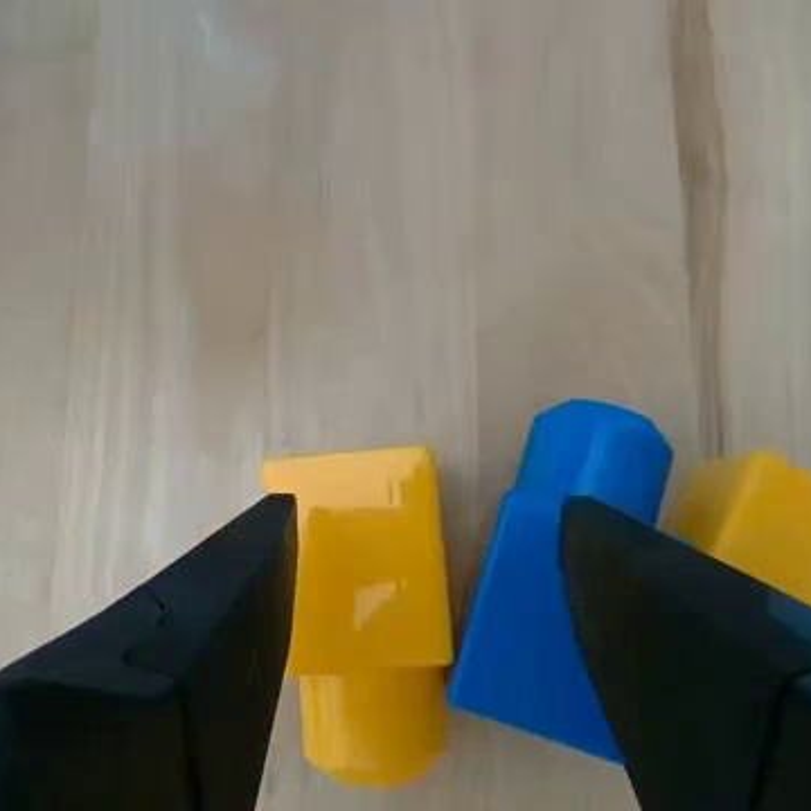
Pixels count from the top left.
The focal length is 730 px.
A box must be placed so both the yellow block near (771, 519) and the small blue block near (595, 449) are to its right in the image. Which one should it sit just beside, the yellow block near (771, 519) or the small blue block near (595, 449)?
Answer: the small blue block
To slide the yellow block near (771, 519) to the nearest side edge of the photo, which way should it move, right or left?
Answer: right
